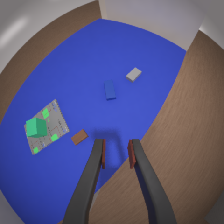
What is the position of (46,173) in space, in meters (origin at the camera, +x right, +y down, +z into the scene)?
(-0.213, 0.205, 0.240)

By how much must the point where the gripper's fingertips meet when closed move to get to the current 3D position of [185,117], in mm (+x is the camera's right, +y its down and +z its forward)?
(952, 41, 977)

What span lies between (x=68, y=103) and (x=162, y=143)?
1.100m

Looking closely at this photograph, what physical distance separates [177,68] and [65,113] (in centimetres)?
43.2

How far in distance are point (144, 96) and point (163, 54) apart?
0.726ft

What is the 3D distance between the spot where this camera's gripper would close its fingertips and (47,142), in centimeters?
26.3

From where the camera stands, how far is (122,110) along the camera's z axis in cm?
28.1

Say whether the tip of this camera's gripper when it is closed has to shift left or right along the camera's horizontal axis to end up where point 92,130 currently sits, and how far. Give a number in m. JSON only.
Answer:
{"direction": "left", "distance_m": 0.059}

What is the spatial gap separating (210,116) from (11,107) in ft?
7.077

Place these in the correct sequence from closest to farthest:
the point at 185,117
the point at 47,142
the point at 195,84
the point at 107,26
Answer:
the point at 47,142 < the point at 107,26 < the point at 185,117 < the point at 195,84

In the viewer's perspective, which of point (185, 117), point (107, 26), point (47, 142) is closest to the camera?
point (47, 142)

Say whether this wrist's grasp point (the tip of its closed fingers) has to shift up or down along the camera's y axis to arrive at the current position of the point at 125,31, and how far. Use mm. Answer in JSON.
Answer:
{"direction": "up", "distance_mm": 436}

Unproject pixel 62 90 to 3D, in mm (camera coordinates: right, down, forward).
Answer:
(-172, -76, 316)

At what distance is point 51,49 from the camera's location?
1683 mm

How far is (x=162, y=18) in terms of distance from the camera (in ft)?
1.075

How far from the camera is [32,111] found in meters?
0.306

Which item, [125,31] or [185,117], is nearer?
[125,31]

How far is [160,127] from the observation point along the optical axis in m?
1.085

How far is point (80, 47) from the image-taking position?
0.374 metres

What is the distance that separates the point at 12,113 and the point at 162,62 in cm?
69.1

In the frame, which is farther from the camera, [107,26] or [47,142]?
[107,26]

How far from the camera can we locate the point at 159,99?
0.282m

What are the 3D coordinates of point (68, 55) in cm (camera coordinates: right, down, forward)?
(-18.7, -24.6, 36.6)

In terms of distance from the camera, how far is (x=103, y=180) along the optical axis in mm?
231

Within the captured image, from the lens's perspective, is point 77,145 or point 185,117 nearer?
point 77,145

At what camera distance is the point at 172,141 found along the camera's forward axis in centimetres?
102.4

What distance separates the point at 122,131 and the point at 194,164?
4.586 feet
